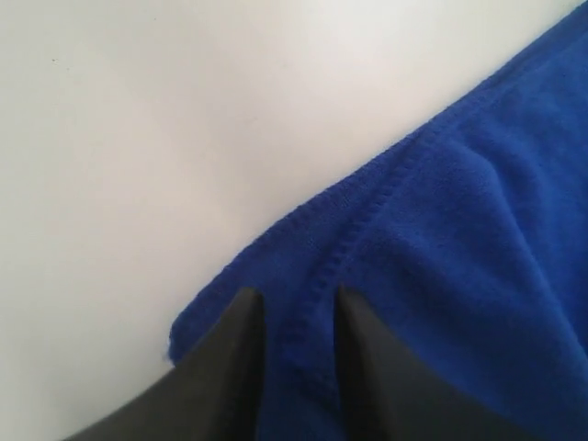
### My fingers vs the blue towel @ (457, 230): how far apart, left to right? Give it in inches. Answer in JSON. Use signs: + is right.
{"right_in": 2.2}

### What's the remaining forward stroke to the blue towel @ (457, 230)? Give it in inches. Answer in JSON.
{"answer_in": 1.7}

